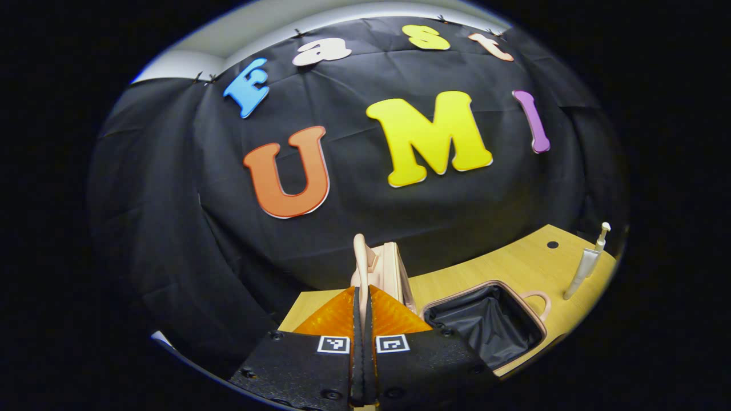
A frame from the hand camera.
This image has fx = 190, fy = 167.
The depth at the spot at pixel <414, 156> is 449 mm.
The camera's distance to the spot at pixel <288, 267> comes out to 538 mm.
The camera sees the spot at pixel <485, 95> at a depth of 379 mm.
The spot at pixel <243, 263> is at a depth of 524 mm.
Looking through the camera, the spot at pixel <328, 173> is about 483 mm away.
